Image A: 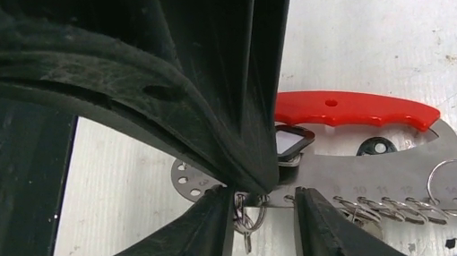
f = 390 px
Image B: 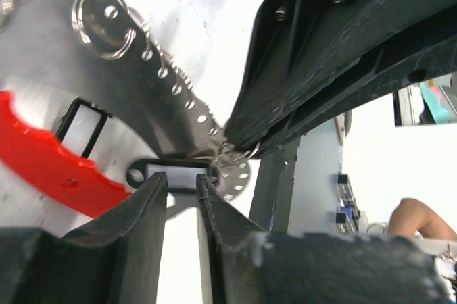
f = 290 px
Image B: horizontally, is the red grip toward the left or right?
left

